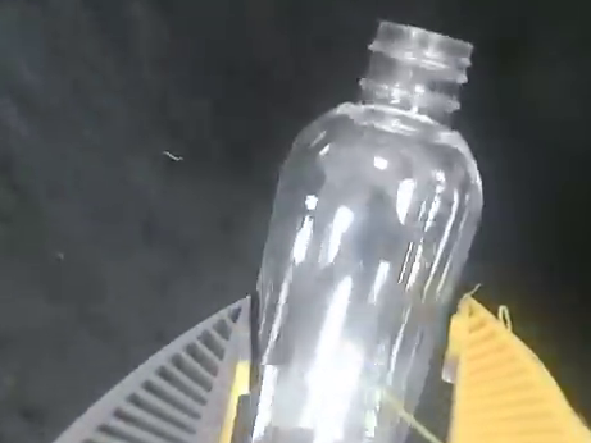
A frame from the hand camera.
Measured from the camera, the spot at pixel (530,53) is 0.128 m away.
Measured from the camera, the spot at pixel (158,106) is 0.143 m away.
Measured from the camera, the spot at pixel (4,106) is 0.148 m away.
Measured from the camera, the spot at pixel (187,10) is 0.135 m away.
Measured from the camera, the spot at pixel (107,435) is 0.089 m away.
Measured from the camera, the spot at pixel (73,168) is 0.151 m away.
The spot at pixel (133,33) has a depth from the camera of 0.138 m.
